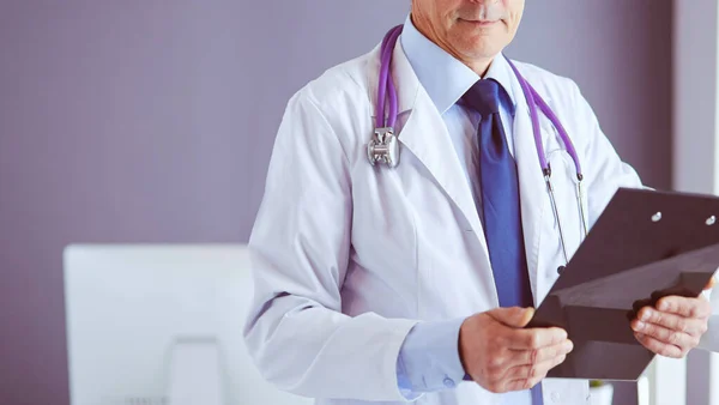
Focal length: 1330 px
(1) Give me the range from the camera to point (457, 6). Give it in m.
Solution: 1.610 meters
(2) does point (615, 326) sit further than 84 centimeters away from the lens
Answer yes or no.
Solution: yes
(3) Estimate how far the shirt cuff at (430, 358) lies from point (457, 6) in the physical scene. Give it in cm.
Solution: 44.1 centimeters
